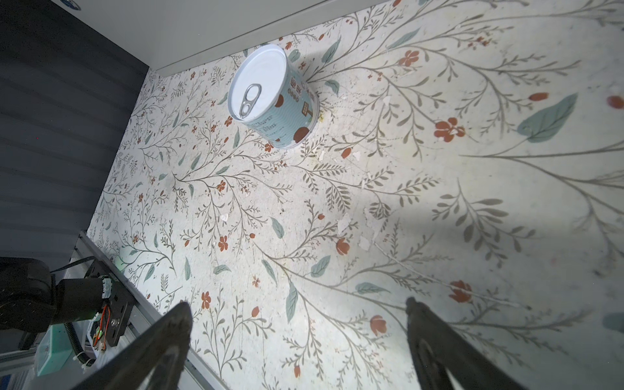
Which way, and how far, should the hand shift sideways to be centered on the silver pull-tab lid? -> 4.7cm to the left.
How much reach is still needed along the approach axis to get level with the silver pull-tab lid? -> 15.8cm.
